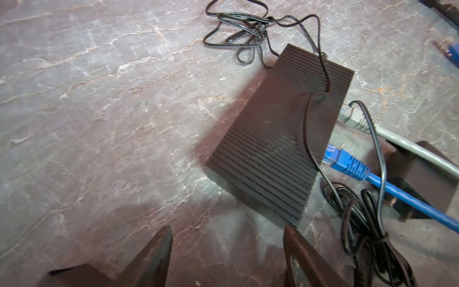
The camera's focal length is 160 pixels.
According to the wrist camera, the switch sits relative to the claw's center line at 3.8 centimeters up.
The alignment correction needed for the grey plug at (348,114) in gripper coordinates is 10.5 centimeters to the right and 4.6 centimeters up.
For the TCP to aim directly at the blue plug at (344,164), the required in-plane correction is 8.8 centimeters to the right and 2.1 centimeters up.
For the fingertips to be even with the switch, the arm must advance 4.3 centimeters.
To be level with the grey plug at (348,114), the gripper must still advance 7.1 centimeters.
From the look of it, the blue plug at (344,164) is 11.9 centimeters from the camera.
